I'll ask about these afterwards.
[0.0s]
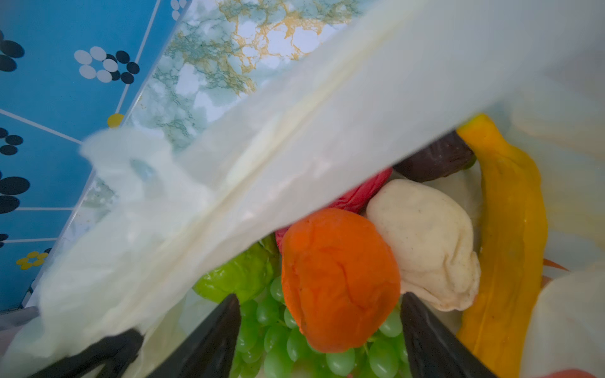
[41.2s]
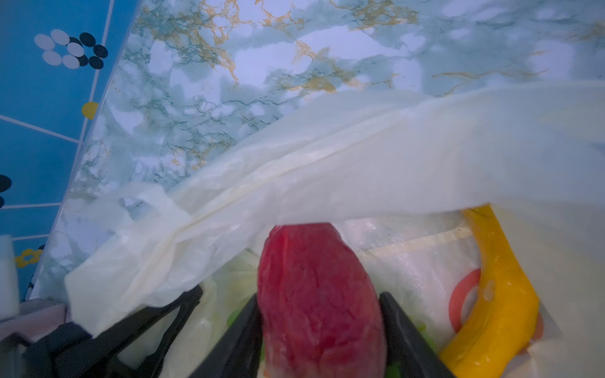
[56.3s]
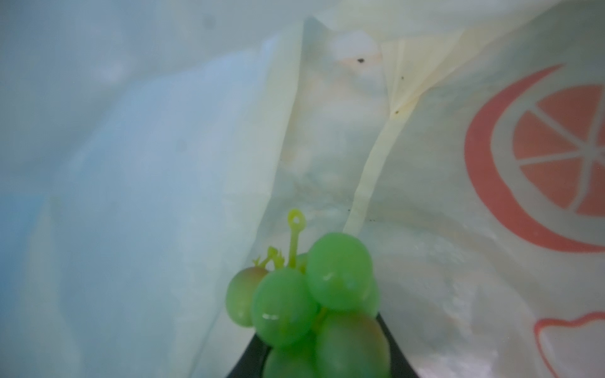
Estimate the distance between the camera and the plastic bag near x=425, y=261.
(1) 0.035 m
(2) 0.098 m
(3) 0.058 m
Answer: 2
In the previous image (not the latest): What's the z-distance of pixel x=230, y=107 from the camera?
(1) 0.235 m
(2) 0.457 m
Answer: 1
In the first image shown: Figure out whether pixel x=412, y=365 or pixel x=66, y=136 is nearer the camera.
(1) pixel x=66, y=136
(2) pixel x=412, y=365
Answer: 2
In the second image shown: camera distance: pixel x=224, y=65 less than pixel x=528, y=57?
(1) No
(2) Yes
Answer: 1
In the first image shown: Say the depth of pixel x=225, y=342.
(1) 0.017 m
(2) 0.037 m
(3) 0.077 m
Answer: 3
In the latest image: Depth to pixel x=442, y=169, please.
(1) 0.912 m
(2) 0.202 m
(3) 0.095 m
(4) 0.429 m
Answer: 3
